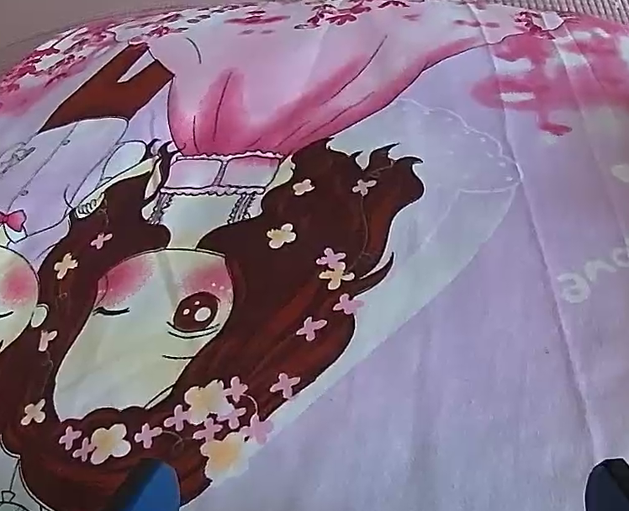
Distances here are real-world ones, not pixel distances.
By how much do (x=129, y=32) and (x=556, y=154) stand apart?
0.361 meters

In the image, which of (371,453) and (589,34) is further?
(589,34)

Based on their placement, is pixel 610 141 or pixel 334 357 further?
pixel 610 141

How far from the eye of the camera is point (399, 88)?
28.1 cm

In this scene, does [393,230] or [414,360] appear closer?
[414,360]

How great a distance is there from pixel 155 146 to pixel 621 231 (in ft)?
0.777

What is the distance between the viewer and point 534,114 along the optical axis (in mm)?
251

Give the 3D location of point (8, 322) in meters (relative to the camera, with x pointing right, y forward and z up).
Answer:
(-0.149, 0.217, -0.027)

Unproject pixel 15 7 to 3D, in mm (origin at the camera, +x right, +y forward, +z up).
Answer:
(-483, 654, 405)

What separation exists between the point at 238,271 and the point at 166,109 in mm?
136

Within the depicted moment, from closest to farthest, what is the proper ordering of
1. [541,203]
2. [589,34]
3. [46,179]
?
[541,203] → [46,179] → [589,34]

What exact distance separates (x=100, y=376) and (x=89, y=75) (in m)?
0.256

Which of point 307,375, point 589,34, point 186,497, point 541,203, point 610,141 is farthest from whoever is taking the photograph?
point 589,34

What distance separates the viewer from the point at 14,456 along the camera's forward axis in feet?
0.565

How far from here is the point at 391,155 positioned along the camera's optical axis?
0.243 metres

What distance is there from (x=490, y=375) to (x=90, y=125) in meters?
0.266

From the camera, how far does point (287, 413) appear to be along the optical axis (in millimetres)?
169

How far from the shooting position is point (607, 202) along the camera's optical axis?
0.671 feet

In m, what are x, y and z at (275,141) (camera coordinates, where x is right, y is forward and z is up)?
(-0.021, 0.264, 0.059)

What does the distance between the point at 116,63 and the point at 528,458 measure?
1.204 ft

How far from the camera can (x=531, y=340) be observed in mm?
169

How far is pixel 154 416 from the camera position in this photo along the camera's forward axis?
0.580 feet

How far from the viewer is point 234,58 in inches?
12.79
